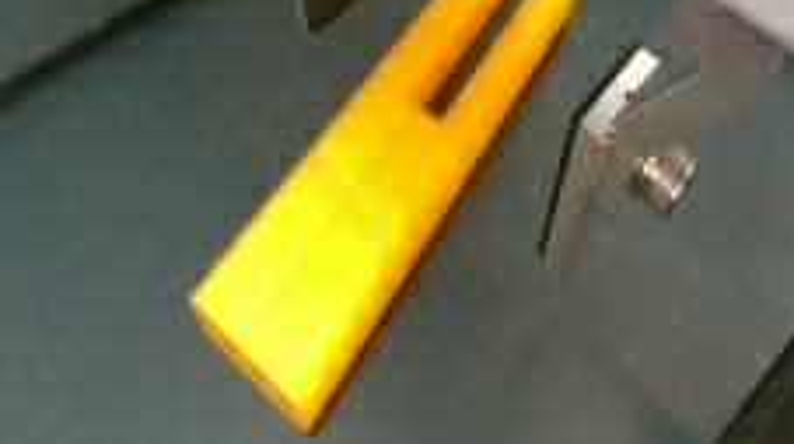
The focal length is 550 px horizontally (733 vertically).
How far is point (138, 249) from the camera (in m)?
0.160
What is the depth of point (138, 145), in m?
0.178
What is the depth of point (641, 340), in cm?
15.0
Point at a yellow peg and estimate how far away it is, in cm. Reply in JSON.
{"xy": [295, 302], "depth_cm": 13.6}
